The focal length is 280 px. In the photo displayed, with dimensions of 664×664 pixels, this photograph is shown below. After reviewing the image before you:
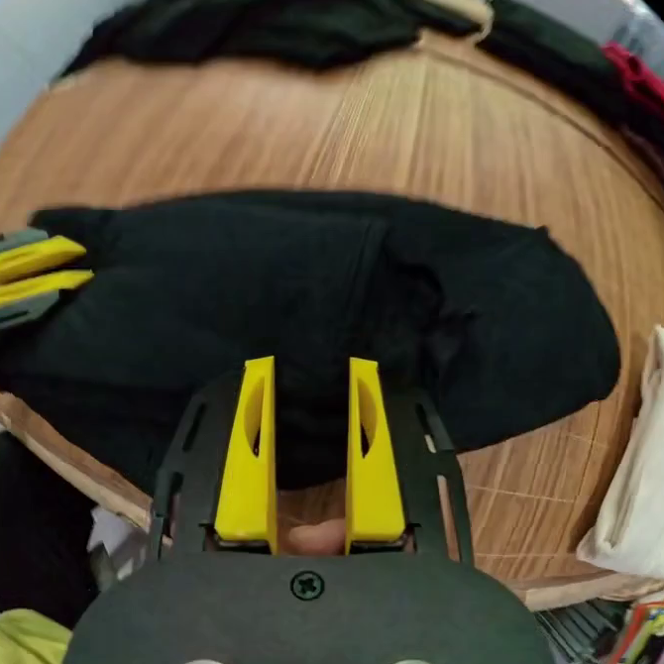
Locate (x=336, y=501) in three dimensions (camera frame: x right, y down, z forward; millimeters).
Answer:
(6, 152, 220)

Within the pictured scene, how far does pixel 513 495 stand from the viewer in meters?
0.22

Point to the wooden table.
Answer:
[332,121]

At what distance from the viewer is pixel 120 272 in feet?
0.73

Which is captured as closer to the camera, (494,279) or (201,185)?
(494,279)

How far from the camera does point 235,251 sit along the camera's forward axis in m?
0.22

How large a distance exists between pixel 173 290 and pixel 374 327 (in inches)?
6.73

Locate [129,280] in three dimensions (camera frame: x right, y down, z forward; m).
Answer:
(-0.188, -0.055, 0.219)

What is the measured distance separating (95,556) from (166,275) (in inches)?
23.59

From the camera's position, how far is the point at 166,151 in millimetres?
303

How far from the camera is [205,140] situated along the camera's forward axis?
1.002ft

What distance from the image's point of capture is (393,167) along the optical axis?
0.29 metres

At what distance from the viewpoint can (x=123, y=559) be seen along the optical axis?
37.0cm

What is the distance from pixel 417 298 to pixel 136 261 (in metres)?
0.26

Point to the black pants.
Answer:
(282, 289)

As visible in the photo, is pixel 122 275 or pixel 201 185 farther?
pixel 201 185

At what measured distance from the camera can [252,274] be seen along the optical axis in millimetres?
217

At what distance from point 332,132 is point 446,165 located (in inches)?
5.67
